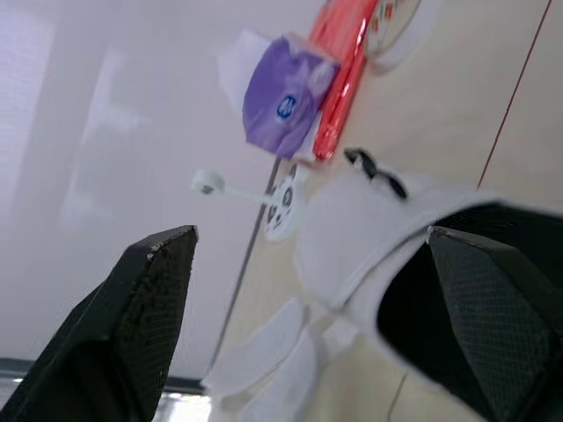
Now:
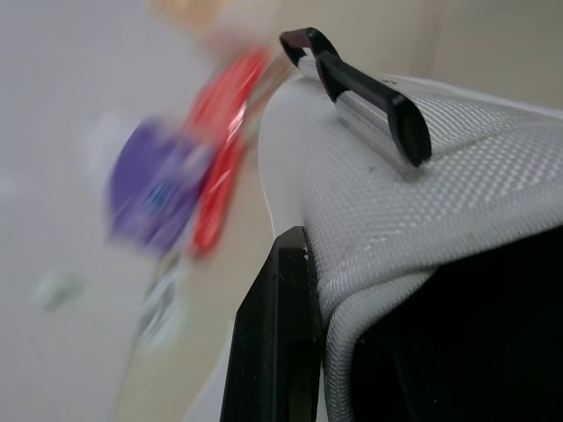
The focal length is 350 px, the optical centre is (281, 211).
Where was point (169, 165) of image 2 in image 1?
[296, 81]
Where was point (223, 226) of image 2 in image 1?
[339, 136]
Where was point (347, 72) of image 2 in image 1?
on the gripper
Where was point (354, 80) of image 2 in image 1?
on the gripper
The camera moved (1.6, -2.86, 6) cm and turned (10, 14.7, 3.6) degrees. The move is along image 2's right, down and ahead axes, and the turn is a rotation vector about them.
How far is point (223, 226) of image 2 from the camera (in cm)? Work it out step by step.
In image 1: (339, 136)
Lens distortion: small
With the camera's turn undone = (339, 136) rotated by (-10, -14.7, -3.6) degrees = (245, 198)
Disparity in y = 198 - 226 = -28 px
Pixels from centre = 198 - 211 = -13 px
Depth = (focal length * move down - pixels from centre * move ahead) / disparity = (350 * (-2.86) - (-13) * 6) / (-28) = (-1001 - (-78)) / (-28) = -923 / (-28) = 33.0 cm
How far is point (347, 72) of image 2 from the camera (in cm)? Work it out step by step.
In image 1: it moves with the camera, so can't triangulate
Depth ~ 8.3 cm
